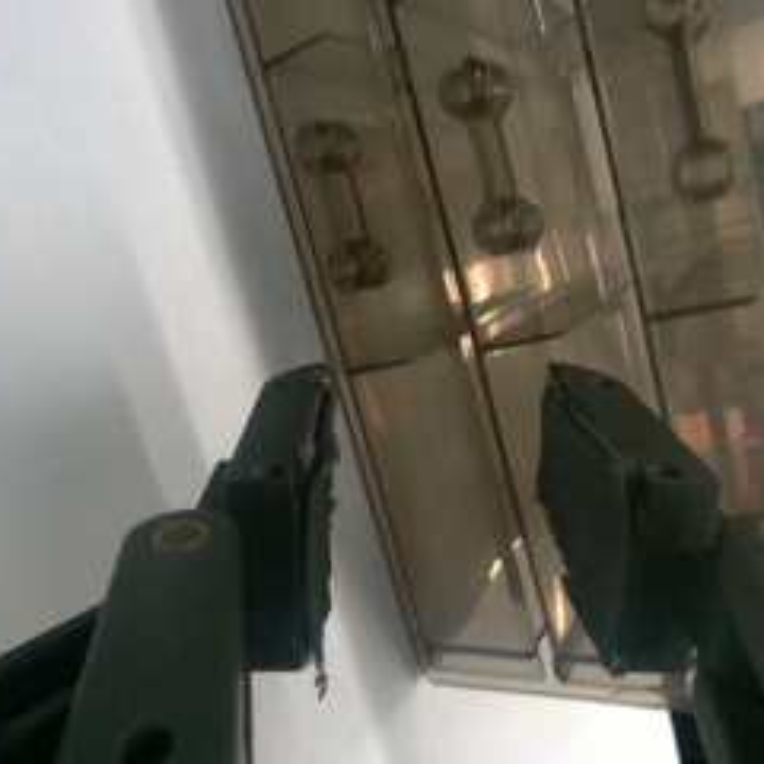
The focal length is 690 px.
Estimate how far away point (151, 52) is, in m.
0.134
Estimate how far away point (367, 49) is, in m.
0.137
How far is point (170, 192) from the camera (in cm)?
13.4
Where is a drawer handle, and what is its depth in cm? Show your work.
Location: (491, 154)
Edges: (467, 58), (514, 253)
Apparent size = √((514 − 467)² + (253 − 58)²) = 201 px
Actual size ≈ 3.7 cm
Distance = focal length × actual size ÷ apparent size = 690 × 3.7 ÷ 201 = 12.7 cm
